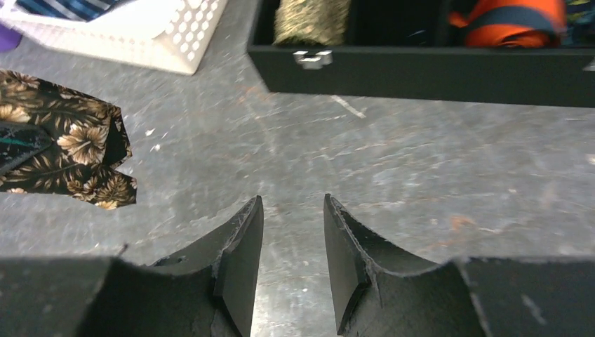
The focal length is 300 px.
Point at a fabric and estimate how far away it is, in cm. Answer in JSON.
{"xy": [71, 170], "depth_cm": 19.5}
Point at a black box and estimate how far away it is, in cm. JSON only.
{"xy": [539, 76], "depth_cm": 24.2}
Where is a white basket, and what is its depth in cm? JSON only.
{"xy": [158, 40], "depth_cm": 30.4}
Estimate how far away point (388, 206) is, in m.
0.285
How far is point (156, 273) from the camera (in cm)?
4.2
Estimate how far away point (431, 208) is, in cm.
27.6
